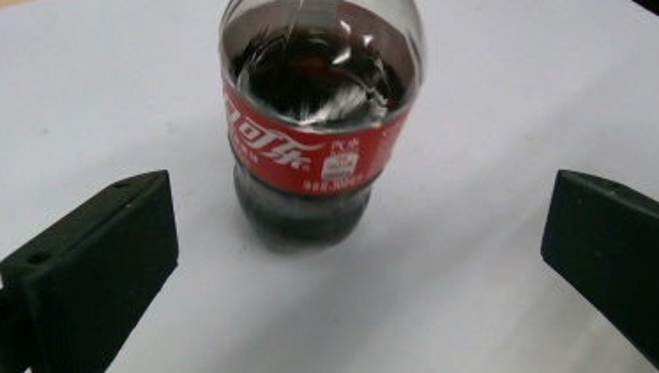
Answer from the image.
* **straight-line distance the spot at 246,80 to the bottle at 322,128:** 1.0 inches
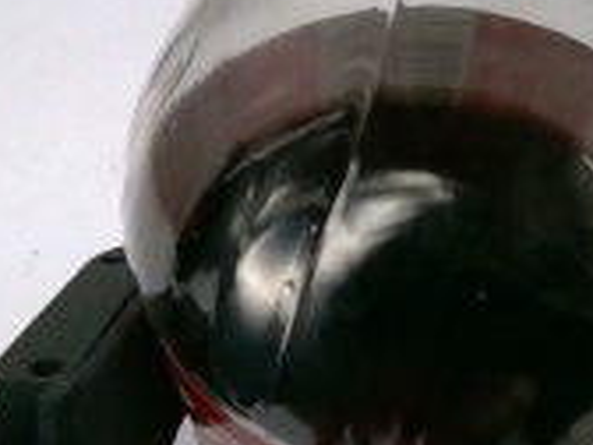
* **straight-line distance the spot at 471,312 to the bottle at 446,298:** 0.1 inches
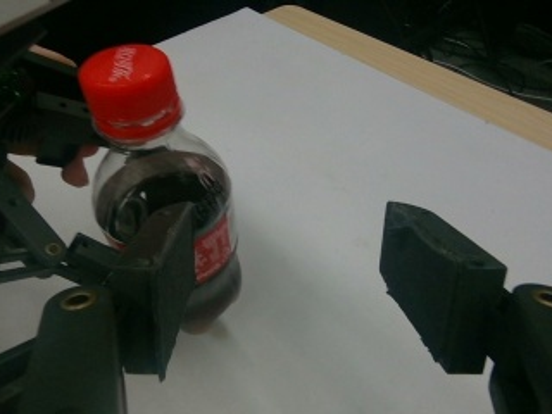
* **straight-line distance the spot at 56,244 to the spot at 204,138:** 10.3 inches
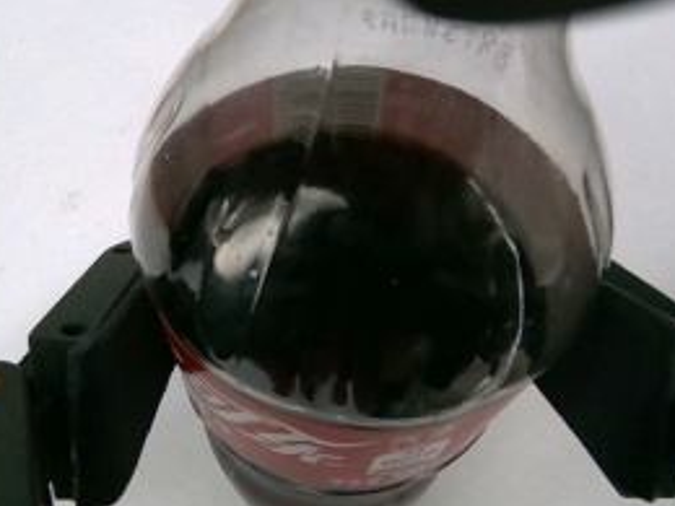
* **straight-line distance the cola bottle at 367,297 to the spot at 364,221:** 0.4 inches
